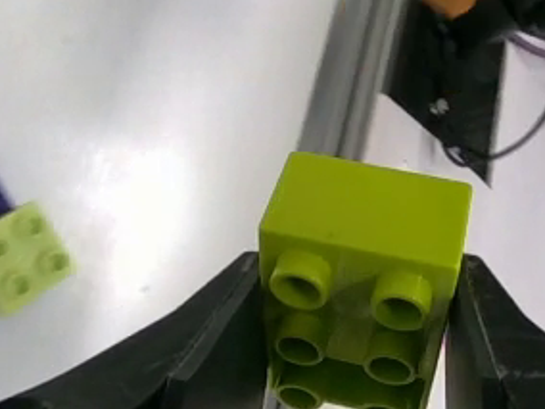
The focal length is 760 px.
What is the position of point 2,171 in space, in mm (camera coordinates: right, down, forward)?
(-107, -13, 320)

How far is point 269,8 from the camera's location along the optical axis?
43.1cm

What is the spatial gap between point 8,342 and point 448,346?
0.250 m

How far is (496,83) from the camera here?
564 millimetres

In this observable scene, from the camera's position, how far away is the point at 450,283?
0.116 m

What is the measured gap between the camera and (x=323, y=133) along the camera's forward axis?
0.444m

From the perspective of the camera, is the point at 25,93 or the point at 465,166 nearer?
the point at 25,93

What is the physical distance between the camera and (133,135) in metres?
0.361

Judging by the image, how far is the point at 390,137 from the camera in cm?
47.2

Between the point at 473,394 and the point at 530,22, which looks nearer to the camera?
the point at 473,394

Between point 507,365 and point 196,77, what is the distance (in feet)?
1.054

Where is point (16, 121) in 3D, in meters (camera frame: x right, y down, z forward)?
(-0.104, -0.034, 0.326)

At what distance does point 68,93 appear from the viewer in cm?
34.4

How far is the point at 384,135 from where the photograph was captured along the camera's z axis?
1.534 ft

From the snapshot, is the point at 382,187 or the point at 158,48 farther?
the point at 158,48

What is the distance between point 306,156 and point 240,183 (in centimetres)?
26.8

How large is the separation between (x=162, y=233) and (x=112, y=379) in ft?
0.905

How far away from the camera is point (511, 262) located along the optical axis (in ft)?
1.784

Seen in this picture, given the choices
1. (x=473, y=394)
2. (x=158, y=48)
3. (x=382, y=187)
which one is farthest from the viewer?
(x=158, y=48)

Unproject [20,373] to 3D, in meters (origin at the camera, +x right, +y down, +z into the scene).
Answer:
(-0.097, 0.066, 0.311)

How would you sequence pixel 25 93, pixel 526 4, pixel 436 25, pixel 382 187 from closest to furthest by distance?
pixel 382 187, pixel 25 93, pixel 526 4, pixel 436 25

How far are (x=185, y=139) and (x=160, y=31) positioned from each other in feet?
0.179

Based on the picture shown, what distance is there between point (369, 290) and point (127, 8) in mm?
283
